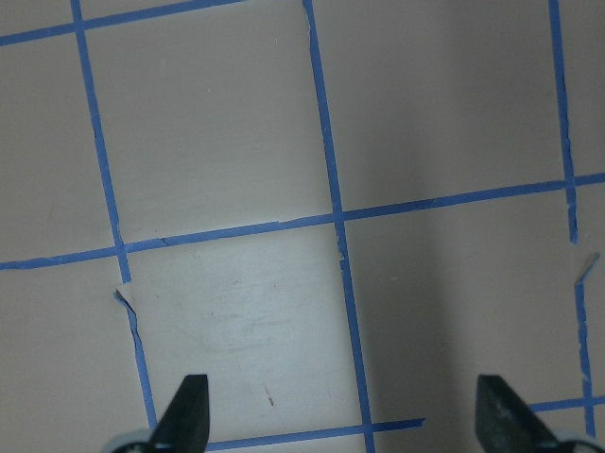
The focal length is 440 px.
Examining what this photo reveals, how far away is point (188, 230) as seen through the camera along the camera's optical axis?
0.474m

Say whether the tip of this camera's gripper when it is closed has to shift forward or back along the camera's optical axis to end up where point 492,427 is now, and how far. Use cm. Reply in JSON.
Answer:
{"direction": "back", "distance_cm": 2.9}

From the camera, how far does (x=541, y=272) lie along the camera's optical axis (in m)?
0.463

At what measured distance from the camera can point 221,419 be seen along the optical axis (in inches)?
19.49

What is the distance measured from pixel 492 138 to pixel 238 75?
0.887ft

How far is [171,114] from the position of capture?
1.515 ft

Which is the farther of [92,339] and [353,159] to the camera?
[92,339]

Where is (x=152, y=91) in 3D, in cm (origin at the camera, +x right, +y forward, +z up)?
(-16.2, 46.0, 14.2)

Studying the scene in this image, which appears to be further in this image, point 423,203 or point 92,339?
point 92,339

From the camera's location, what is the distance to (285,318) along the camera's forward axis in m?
0.480

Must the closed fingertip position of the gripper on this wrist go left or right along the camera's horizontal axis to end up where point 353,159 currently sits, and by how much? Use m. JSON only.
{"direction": "right", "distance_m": 0.037}

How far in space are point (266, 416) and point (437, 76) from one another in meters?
0.412

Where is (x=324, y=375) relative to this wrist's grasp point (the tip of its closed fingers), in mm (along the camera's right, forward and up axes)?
(8, 324, -107)

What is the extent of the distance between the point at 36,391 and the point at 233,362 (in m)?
0.232

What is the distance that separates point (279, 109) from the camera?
0.457m

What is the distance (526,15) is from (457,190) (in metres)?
0.186

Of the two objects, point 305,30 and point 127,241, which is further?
point 127,241

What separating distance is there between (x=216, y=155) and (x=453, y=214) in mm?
258

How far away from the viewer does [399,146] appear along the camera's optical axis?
0.456 m

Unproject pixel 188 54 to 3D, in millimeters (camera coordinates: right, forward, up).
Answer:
(-123, 455, 179)

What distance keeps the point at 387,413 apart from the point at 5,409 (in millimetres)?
440

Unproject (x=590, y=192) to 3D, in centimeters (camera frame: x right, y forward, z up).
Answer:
(29.5, 45.2, 3.5)

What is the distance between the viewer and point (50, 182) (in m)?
0.474

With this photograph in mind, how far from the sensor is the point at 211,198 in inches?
18.48

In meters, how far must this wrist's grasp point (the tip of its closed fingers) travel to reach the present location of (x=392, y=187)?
0.325
